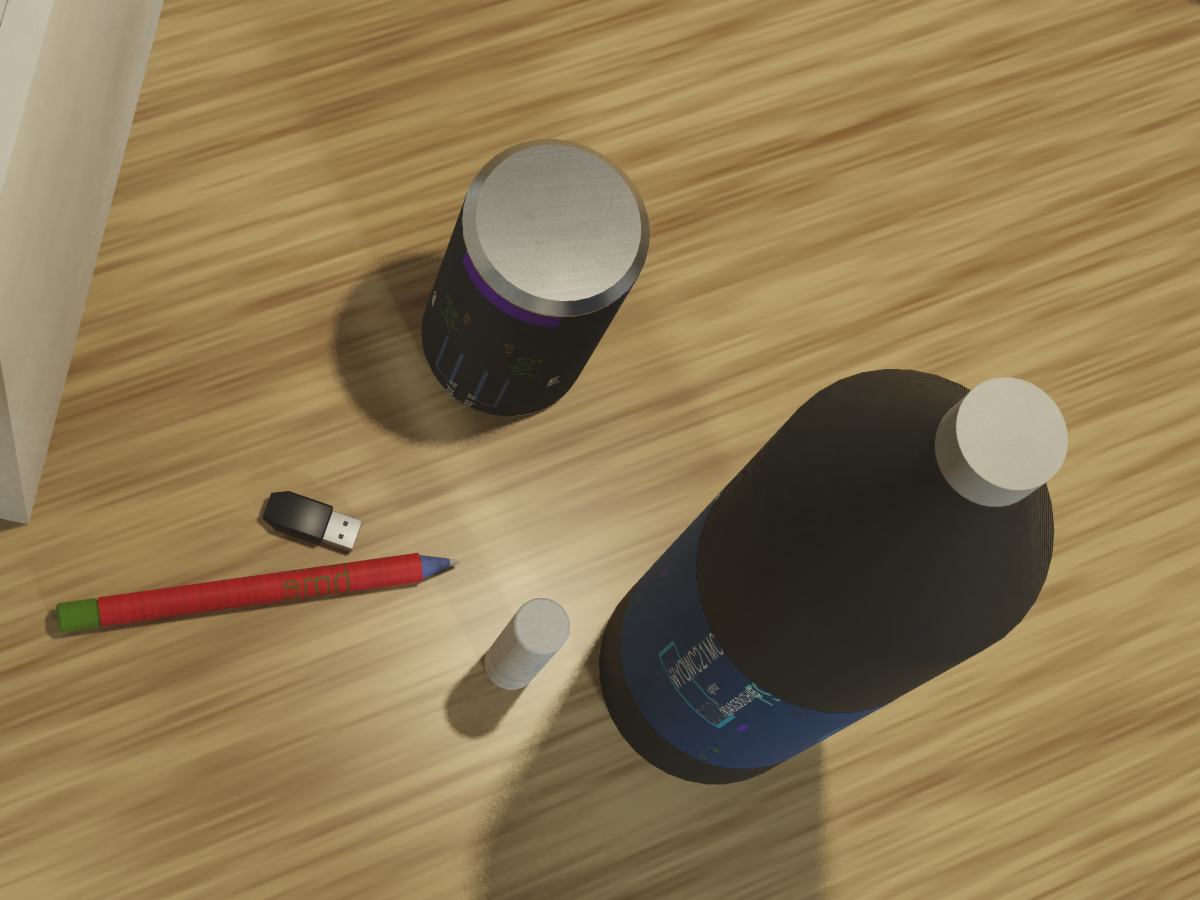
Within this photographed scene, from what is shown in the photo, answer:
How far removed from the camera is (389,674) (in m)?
0.825

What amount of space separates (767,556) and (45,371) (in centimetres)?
28.1

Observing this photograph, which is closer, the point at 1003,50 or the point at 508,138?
the point at 508,138

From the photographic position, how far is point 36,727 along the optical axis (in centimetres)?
79.4

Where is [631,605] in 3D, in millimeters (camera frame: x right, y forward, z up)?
(11, 798, -56)

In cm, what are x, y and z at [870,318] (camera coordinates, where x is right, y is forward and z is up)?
(11.1, 90.8, 5.4)

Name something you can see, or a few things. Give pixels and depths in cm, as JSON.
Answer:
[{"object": "pen", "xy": [247, 591], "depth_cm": 81.2}, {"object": "USB stick", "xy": [310, 520], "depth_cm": 82.8}]

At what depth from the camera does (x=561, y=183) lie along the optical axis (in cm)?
76.3

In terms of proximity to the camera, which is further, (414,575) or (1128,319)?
(1128,319)

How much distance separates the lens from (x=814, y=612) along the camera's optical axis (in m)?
0.616

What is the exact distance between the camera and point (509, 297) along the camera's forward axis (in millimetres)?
750

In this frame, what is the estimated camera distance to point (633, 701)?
801mm

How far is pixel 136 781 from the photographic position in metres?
0.795

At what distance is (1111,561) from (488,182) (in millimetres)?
315

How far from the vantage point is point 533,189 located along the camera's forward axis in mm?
760

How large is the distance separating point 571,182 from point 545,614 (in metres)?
0.151

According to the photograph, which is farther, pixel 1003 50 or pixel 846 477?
pixel 1003 50

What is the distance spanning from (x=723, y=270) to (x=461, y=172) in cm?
11.4
